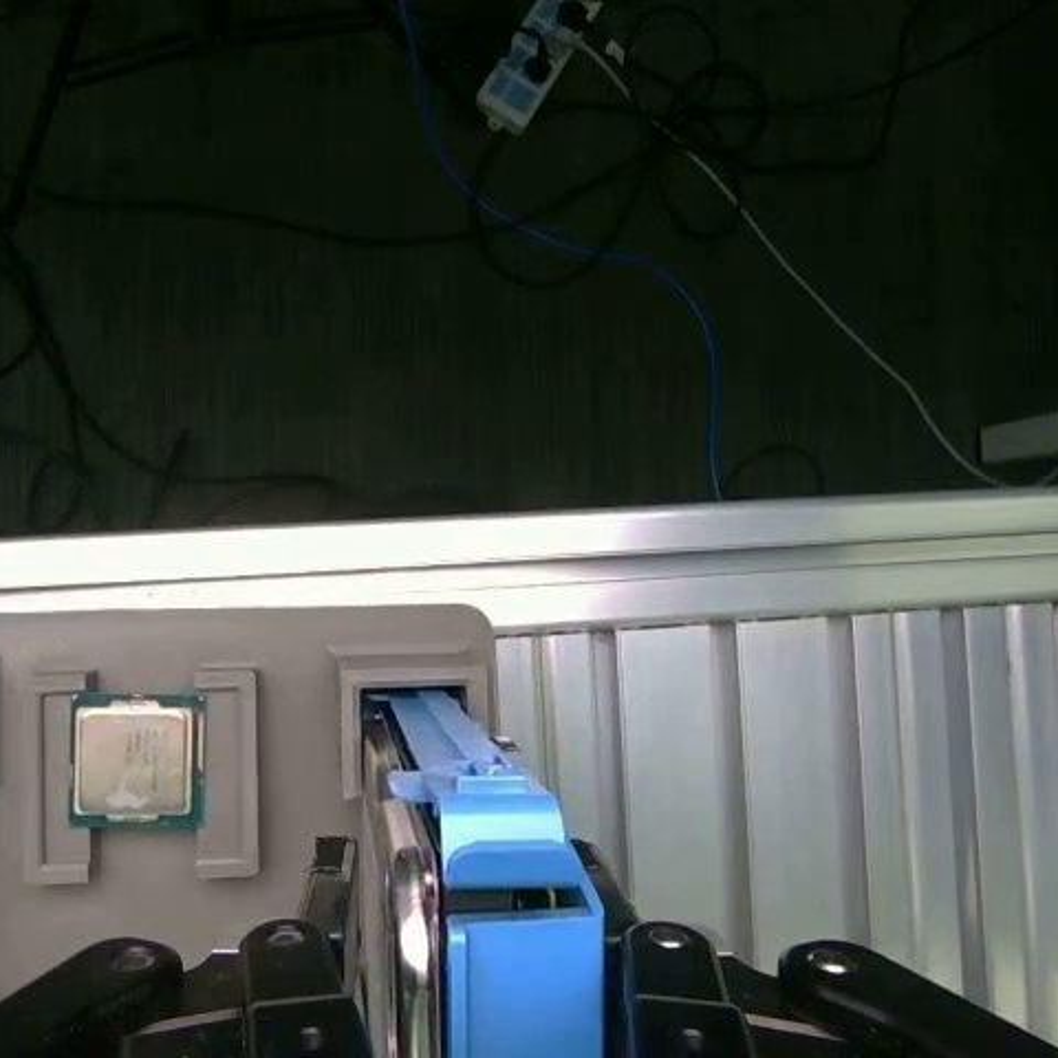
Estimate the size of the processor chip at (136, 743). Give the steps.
Physical span: about 3.6 cm
Edges: (135, 826), (138, 698)
Span in the image = sqrt((138 - 135)^2 + (826 - 698)^2) = 128 px
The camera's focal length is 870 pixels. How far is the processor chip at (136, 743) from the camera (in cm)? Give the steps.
Distance = focal length * physical span / span in the image = 870 * 3.6 / 128 = 24.5 cm
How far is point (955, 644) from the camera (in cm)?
28.6
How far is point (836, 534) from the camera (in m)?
0.283
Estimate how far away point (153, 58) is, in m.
1.104
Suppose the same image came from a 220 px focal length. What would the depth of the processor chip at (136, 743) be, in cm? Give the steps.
Distance = focal length * physical span / span in the image = 220 * 3.6 / 128 = 6.2 cm
